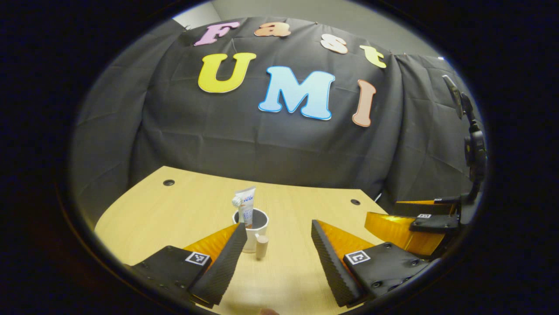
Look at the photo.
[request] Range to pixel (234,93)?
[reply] 68.0 cm
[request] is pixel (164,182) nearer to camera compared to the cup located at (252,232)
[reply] nope
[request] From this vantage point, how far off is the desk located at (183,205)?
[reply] 40.4 cm
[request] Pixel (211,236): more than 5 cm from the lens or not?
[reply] yep
